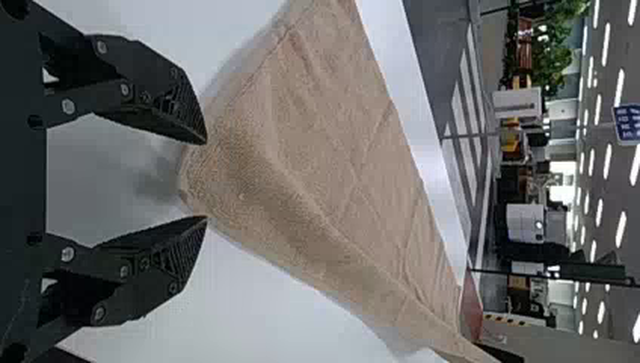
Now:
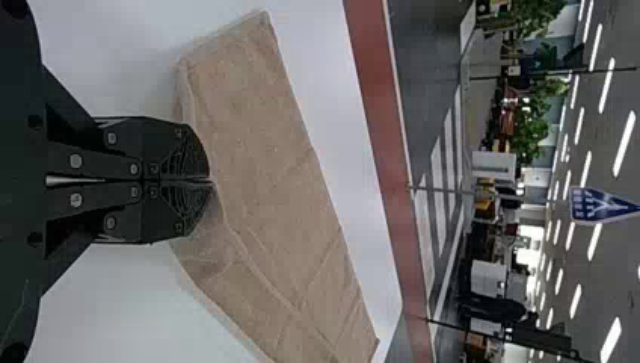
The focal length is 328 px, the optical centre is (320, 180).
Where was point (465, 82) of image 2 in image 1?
[476, 19]
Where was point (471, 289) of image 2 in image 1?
[508, 233]
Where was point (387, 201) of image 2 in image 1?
hidden
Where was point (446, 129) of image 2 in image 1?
[462, 73]
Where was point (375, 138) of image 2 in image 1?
hidden
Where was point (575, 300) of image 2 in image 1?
[621, 228]
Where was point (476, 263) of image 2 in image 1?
[510, 207]
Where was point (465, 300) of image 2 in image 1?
[504, 244]
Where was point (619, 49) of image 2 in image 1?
out of view
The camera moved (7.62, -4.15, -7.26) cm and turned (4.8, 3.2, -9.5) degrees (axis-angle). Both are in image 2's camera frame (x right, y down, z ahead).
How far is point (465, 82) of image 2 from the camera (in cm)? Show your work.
In image 1: (476, 19)
Lens distortion: small
With the camera's turn undone = (476, 19) rotated by (-4.8, -3.2, 9.5) degrees = (470, 80)
Parallax in x = 470 - 465 = 5 px, too small to triangulate
Depth: about 642.1 cm
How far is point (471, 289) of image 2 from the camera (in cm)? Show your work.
In image 1: (508, 233)
Lens distortion: small
With the camera's turn undone = (508, 233) rotated by (-4.8, -3.2, 9.5) degrees = (475, 288)
Parallax in x = 475 - 471 = 4 px, too small to triangulate
Depth: about 849.3 cm
